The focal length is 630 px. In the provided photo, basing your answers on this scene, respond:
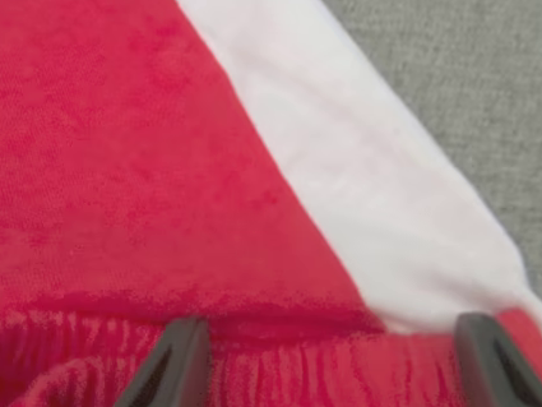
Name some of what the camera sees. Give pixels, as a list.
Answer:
- gathered waistband (324,399)
- garment (18,118)

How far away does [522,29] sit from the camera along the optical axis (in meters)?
0.111

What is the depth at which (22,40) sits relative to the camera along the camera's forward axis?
0.508ft

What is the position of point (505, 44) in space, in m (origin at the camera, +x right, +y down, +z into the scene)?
(0.041, -0.028, 0.110)

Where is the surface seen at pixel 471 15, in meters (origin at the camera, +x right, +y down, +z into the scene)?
(0.036, -0.034, 0.114)

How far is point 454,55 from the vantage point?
0.365ft

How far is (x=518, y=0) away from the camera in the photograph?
0.114 m

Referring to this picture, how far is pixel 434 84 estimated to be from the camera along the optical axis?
11.0 centimetres

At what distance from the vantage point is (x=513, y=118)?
0.337ft

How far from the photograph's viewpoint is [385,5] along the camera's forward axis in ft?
0.395

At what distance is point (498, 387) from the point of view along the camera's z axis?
7.8 cm
